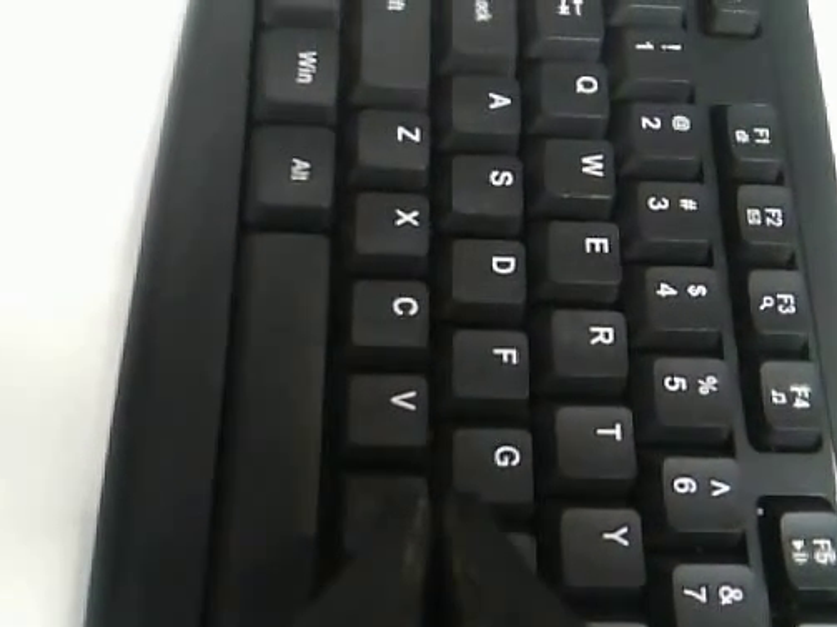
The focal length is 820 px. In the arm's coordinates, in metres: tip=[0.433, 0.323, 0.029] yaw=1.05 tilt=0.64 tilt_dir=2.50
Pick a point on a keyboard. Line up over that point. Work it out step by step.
Keyboard: at (505, 253)
Where the gripper would land: (421, 595)
Error right in the picture: about 0.015 m
Error up in the picture: about 0.064 m
Picture right, in the arm's axes = (cos(yaw), sin(yaw)) = (cos(1.05), sin(1.05)) = (0.498, 0.867)
Picture up, in the arm's axes = (-sin(yaw), cos(yaw)) = (-0.867, 0.498)
Move = error right * picture right + error up * picture up = 0.015 * (0.498, 0.867) + 0.064 * (-0.867, 0.498) = (-0.048, 0.045) m
Goal = tip + move = (0.433, 0.323) + (-0.048, 0.045) = (0.385, 0.368) m
Distance to move = sqrt((-0.048)^2 + 0.045^2) = 0.066 m
Lined up already (within 0.02 m)? 0.066 >= 0.02, so no
